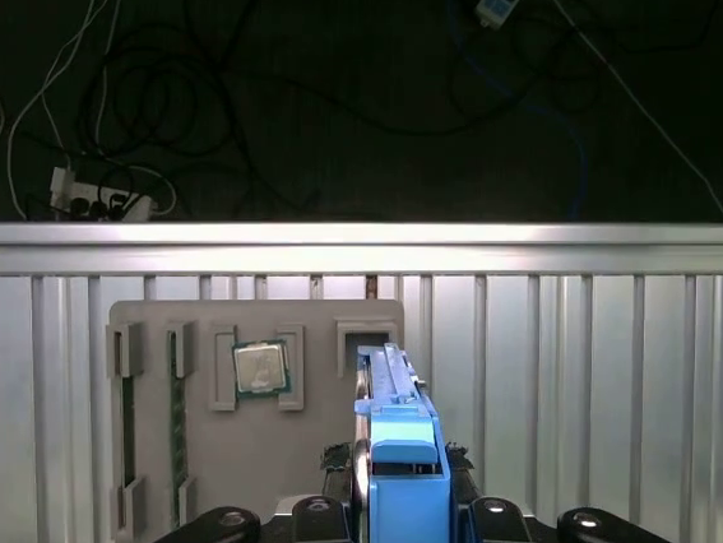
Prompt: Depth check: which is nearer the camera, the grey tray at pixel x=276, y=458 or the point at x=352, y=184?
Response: grey tray at pixel x=276, y=458

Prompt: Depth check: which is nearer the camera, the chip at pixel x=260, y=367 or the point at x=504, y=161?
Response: chip at pixel x=260, y=367

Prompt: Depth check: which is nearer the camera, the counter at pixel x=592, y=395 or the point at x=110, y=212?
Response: counter at pixel x=592, y=395

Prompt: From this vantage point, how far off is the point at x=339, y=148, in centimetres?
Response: 119.8

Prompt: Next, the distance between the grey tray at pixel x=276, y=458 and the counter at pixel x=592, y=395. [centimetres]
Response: 23.7

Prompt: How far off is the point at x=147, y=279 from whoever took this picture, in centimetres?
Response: 36.1

